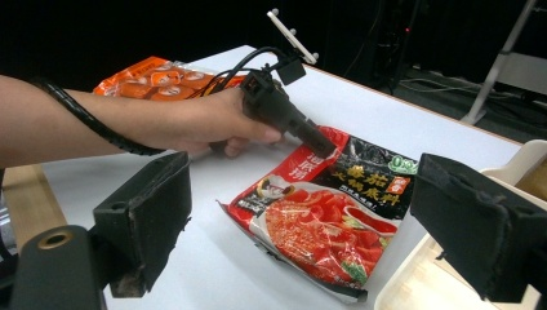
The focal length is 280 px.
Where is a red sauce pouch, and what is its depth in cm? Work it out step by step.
Location: (320, 212)
Opposite edges: (266, 175), (391, 236)
Size in pixels = √((391 − 266)² + (236 − 175)²) = 139 px
Physical size ≈ 13.6 cm
Depth = focal length × physical size / size in pixels = 280 × 13.6 / 139 = 27.4 cm
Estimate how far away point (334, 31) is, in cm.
150.7
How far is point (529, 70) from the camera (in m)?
1.312
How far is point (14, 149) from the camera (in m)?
0.257
